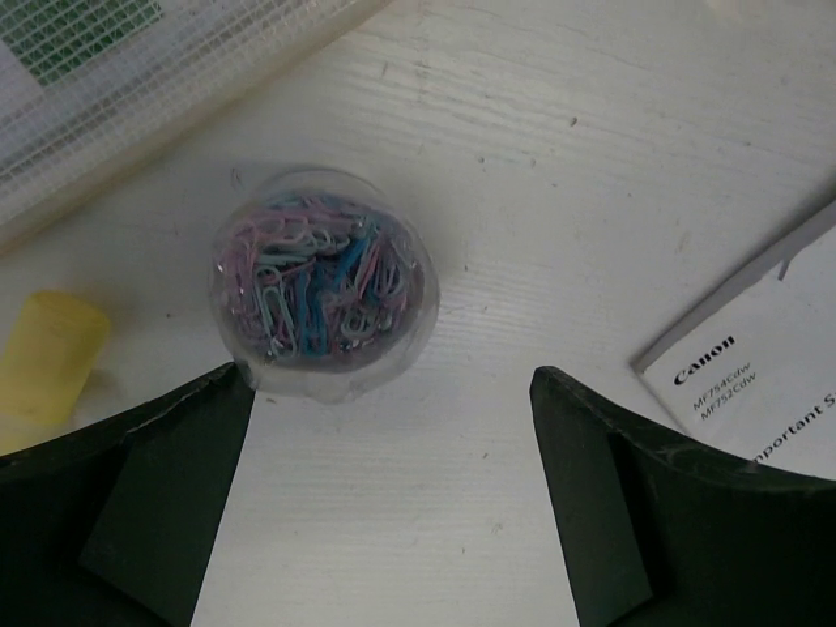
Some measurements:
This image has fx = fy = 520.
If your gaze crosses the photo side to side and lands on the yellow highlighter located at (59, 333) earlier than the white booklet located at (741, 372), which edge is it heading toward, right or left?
Right
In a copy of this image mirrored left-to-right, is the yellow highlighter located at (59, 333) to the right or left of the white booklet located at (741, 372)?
Right
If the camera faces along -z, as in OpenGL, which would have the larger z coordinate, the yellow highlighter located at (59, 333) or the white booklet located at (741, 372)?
The yellow highlighter
